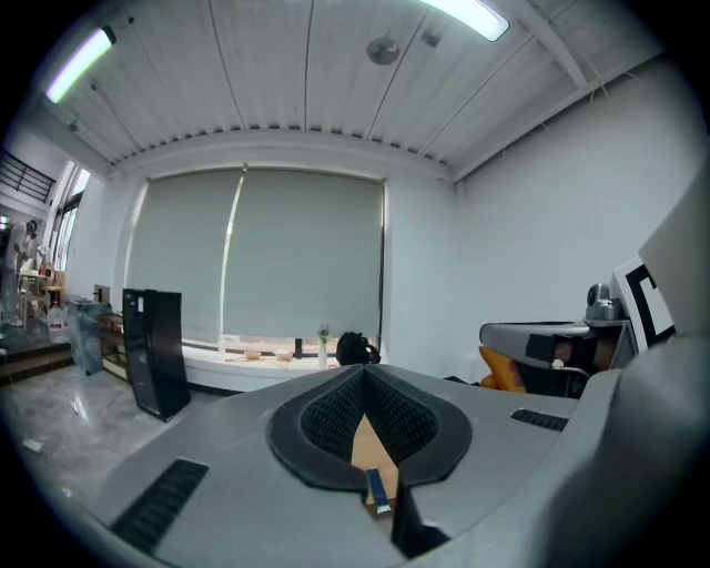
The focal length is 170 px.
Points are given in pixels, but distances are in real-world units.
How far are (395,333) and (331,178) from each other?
1.869 metres

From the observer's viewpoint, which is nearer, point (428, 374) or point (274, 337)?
point (274, 337)

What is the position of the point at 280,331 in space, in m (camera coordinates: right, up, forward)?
(-0.799, -0.500, 1.559)

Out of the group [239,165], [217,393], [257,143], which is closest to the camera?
[217,393]

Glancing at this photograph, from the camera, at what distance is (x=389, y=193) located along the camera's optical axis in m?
1.778

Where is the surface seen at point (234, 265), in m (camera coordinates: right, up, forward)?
(-1.278, 0.164, 1.481)

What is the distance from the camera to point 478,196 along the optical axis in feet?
5.329

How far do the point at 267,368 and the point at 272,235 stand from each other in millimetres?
1304

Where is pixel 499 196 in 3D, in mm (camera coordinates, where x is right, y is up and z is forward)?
(1493, 905, 1359)

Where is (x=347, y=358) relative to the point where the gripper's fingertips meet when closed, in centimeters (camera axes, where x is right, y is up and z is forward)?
(-11.6, -66.3, 135.5)

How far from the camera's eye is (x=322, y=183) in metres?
1.732

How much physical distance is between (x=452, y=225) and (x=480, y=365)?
167.6 centimetres

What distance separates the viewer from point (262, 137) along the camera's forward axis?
132.5 centimetres

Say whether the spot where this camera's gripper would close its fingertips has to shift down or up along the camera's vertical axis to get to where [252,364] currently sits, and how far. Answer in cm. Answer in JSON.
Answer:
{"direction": "down", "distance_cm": 72.9}

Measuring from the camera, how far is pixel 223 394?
46.96 inches

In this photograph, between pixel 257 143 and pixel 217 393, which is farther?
pixel 257 143

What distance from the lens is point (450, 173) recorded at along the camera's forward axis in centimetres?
186.0

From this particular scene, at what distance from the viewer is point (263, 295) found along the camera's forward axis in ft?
5.051

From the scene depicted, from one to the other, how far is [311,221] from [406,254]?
3.502 ft

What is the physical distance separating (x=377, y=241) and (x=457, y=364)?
1791mm

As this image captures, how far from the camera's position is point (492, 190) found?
4.738 ft

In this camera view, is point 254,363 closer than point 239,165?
Yes

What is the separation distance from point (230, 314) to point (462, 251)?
8.979 ft

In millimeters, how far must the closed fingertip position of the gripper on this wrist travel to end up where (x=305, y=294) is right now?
1628

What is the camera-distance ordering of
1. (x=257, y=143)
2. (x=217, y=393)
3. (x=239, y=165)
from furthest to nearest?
(x=239, y=165)
(x=257, y=143)
(x=217, y=393)

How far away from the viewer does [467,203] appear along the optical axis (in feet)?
5.866

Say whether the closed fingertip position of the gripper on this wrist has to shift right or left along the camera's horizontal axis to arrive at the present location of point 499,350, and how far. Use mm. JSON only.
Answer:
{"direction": "right", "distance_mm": 110}
